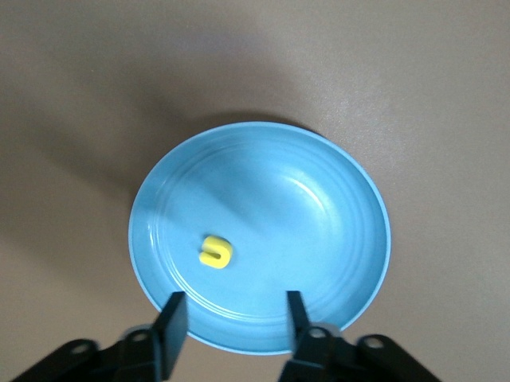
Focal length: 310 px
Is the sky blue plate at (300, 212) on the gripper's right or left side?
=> right
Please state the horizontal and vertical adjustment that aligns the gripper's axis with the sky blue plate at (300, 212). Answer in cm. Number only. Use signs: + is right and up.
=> 4.5, 3.5
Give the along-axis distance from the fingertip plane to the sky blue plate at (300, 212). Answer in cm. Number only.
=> 7.9
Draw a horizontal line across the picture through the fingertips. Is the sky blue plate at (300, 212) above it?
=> yes
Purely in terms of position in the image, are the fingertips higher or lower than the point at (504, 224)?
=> lower
